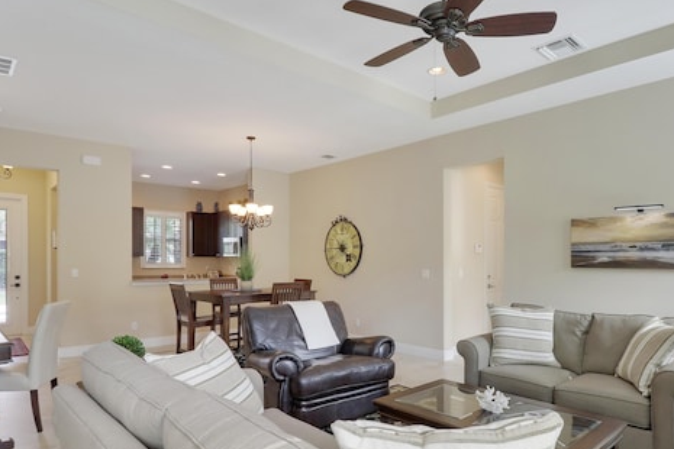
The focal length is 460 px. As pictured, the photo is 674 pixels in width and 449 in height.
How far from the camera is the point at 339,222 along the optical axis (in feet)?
23.3

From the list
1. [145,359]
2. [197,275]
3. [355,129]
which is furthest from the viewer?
[197,275]

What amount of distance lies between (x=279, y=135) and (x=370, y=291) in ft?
8.19

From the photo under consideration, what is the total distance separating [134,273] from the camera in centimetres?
925

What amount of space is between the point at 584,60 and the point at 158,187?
8.19 meters

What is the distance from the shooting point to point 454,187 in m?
5.73

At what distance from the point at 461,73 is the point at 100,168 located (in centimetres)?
509

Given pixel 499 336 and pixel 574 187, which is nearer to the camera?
pixel 499 336

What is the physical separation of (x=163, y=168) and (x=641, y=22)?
6.99 metres

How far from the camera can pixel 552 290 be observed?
14.6 feet

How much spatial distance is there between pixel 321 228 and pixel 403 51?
188 inches

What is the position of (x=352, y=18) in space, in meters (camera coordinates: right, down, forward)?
(0.13, -1.48, 3.41)

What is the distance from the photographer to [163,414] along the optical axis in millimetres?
1231

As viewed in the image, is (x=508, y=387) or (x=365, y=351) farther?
(x=365, y=351)

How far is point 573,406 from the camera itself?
268 centimetres

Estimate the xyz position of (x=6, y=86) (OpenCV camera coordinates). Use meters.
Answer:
(-2.90, -1.20, 4.44)

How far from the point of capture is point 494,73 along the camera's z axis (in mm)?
4255

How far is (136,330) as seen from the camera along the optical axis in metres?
6.57

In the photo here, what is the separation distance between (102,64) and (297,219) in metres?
4.42

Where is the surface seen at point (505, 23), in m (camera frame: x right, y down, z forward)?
(0.93, -1.10, 2.52)

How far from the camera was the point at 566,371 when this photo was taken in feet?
10.3

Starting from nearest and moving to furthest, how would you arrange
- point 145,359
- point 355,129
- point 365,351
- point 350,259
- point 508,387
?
point 145,359
point 508,387
point 365,351
point 355,129
point 350,259

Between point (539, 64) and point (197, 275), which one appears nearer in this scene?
point (539, 64)
